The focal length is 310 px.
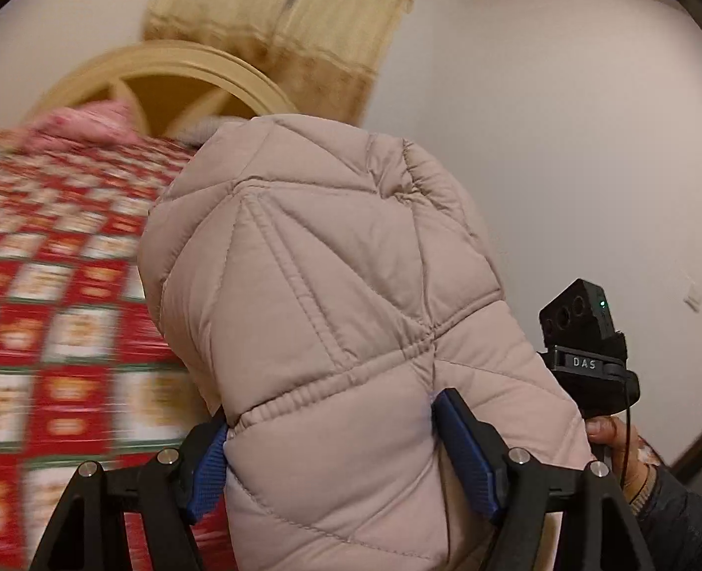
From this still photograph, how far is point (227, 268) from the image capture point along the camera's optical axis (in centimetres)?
11.4

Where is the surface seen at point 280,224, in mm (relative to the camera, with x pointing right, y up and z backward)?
(-29, 25, -122)

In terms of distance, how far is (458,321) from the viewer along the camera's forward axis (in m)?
0.127

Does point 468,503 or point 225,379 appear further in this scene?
point 225,379

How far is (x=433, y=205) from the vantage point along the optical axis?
0.499 ft

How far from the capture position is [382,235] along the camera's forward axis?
0.134 meters

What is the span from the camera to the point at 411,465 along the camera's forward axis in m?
0.092

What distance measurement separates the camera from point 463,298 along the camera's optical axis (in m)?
0.129

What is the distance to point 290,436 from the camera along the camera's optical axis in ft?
0.294

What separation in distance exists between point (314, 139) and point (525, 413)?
0.167 metres

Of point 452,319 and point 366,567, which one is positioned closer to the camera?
point 366,567

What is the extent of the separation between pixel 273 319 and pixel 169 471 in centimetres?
6.3

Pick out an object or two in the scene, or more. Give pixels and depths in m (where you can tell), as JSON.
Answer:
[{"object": "pale pink quilted puffer coat", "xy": [318, 288], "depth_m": 0.114}, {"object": "pink pillow", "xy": [85, 121]}, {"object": "cream arched headboard", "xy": [174, 64]}]

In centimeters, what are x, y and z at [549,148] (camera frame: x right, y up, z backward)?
(96.2, 68.5, -115.2)

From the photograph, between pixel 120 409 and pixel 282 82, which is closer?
pixel 120 409

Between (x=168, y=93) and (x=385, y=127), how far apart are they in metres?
1.317

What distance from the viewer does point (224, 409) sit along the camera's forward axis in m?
0.094

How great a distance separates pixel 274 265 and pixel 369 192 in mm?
67
